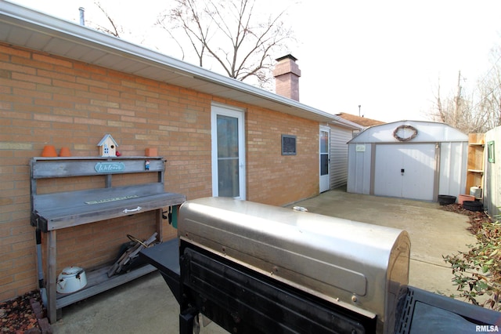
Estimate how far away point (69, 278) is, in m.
2.453
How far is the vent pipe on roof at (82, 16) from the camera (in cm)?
312.5
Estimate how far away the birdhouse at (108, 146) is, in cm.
297.3
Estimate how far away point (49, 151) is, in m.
2.523
